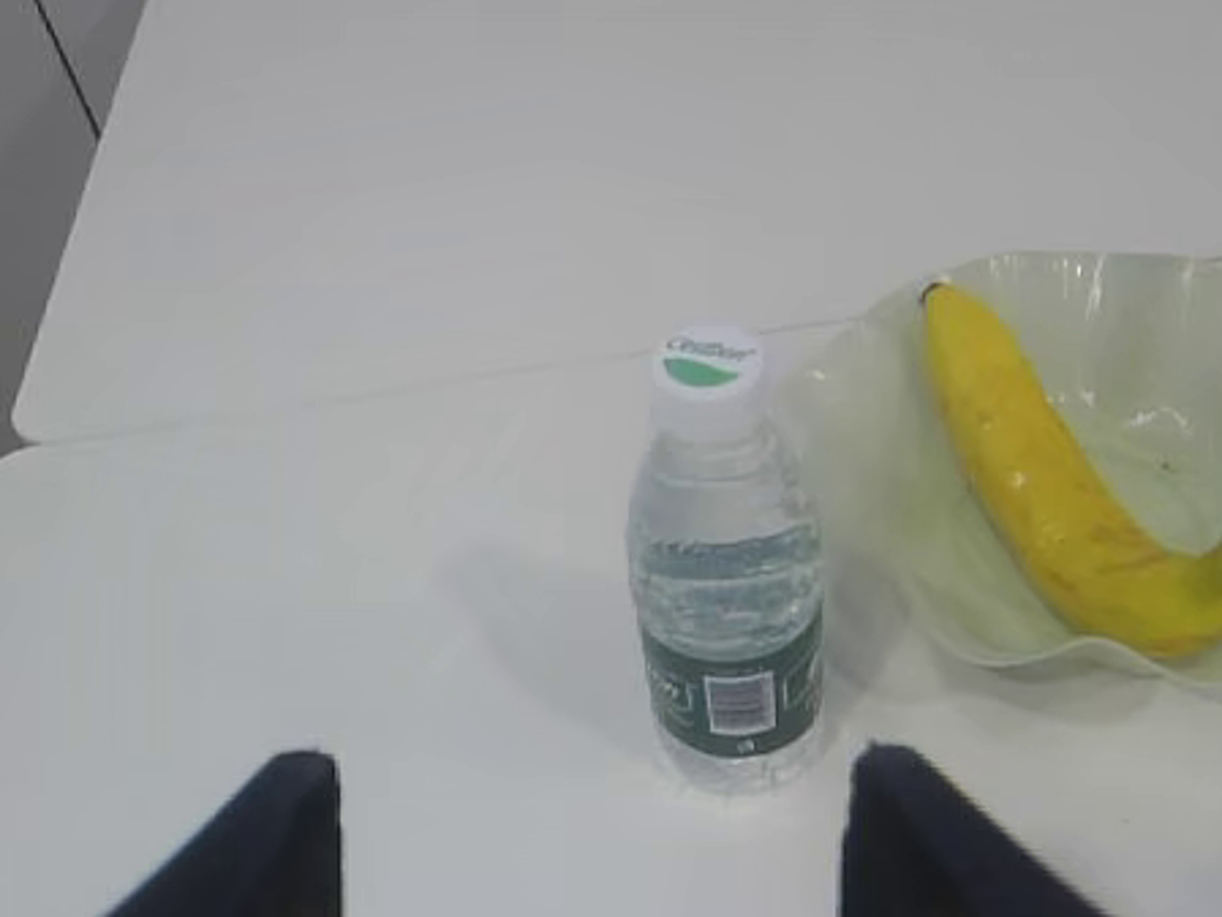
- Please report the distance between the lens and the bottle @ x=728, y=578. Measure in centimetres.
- Roughly 38 centimetres from the viewpoint.
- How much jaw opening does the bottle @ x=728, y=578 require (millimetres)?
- That'd be about 56 millimetres.
